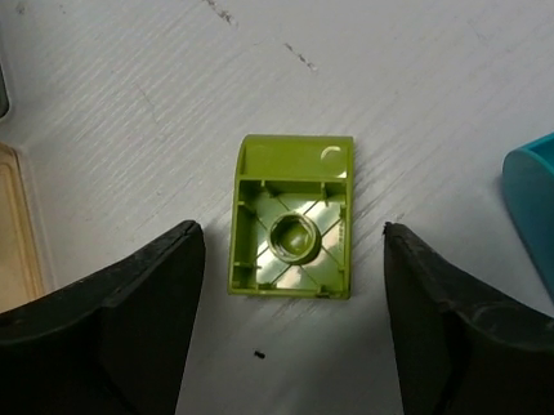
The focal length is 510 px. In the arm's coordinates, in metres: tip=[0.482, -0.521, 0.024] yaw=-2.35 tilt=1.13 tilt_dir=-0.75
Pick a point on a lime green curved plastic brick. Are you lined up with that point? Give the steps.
Lime green curved plastic brick: pixel (295, 179)
Where the gripper would land, going straight down: (291, 234)
Gap right in the picture ≈ 0.003 m
Gap up in the picture ≈ 0.013 m
Picture right, in the arm's axes = (cos(yaw), sin(yaw)) = (cos(-2.35), sin(-2.35)) = (-0.703, -0.711)
Picture up, in the arm's axes = (-sin(yaw), cos(yaw)) = (0.711, -0.703)
Move = gap right × picture right + gap up × picture up = 0.003 × (-0.703, -0.711) + 0.013 × (0.711, -0.703) = (0.007, -0.011) m
Target = tip + move = (0.482, -0.521) + (0.007, -0.011) = (0.489, -0.532) m
Length of the move = √(0.007² + (-0.011)²) = 0.013 m
Lined up (within 0.02 m)? 0.013 < 0.02, so yes
